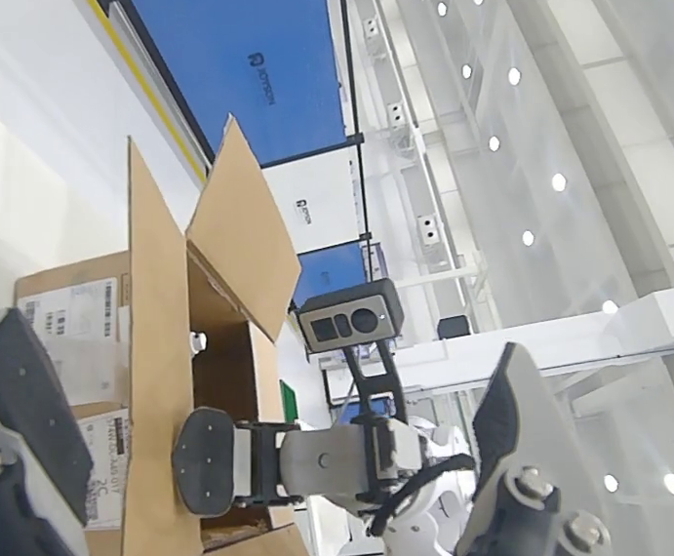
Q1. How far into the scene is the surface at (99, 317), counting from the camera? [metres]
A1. roughly 0.34 metres

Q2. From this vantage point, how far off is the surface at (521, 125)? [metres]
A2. roughly 6.39 metres

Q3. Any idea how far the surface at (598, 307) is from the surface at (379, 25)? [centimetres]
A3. roughly 472 centimetres

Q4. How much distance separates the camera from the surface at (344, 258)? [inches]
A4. roughly 181 inches

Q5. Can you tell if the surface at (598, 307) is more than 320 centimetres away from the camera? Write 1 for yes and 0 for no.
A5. 1

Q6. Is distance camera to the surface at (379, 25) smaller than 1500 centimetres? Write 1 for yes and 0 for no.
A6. 1

